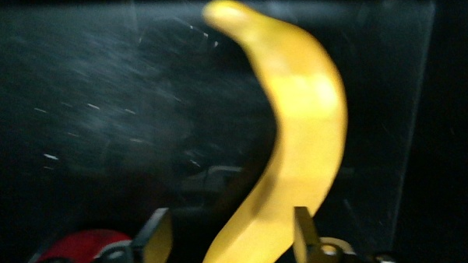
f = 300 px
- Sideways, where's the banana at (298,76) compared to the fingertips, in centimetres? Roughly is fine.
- Right 3 cm
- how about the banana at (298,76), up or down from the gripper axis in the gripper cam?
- Up
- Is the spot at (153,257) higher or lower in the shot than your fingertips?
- Lower
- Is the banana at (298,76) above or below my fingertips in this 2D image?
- Above
